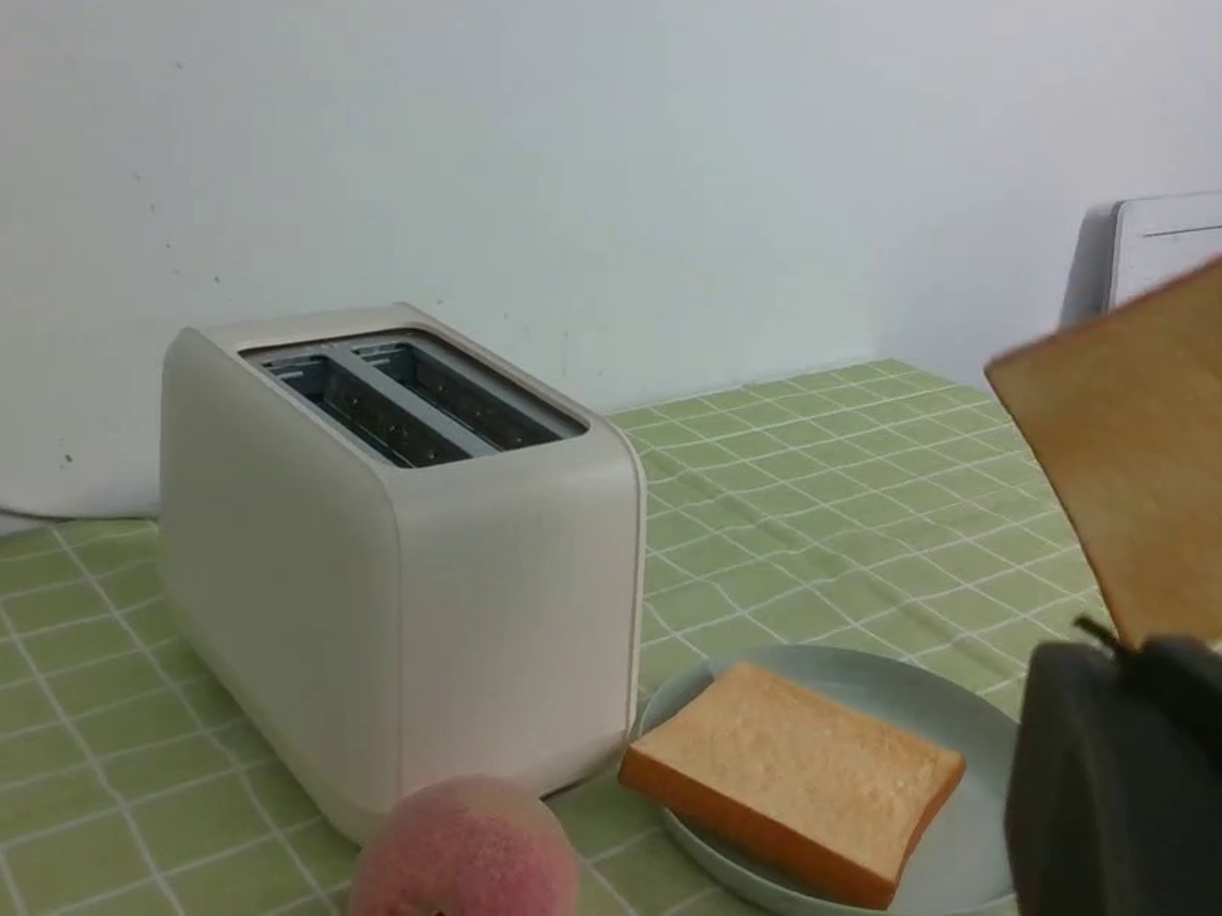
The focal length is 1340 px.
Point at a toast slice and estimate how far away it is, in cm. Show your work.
Position in the image: (819, 786)
Opposite edges: (681, 710), (918, 839)
Size in pixels = √((918 − 681)² + (839 − 710)²) = 270 px
Actual size ≈ 11.1 cm
Depth = focal length × actual size / size in pixels = 1340 × 11.1 / 270 = 55.1 cm
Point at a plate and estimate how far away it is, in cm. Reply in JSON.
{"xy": [879, 687], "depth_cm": 67.7}
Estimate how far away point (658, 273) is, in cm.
105.2
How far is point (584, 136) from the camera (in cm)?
96.4
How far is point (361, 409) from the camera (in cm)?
60.6
